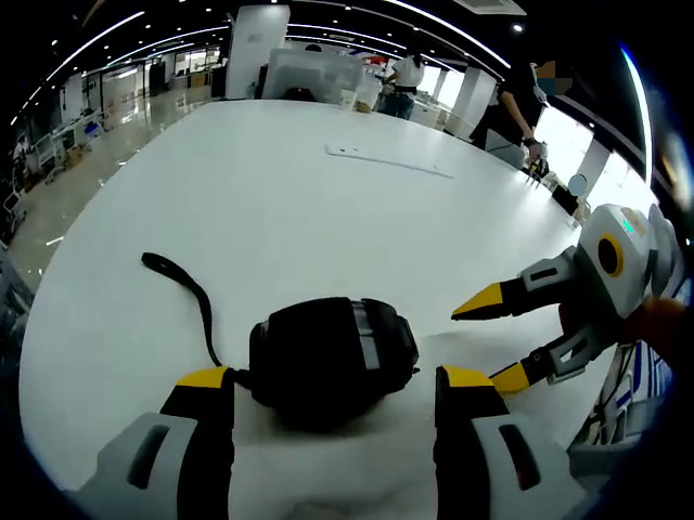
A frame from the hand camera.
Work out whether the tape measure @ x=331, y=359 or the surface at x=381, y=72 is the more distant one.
The farther one is the surface at x=381, y=72.
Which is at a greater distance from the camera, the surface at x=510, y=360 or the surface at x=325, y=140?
the surface at x=325, y=140
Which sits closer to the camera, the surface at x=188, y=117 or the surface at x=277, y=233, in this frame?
The closer one is the surface at x=277, y=233.
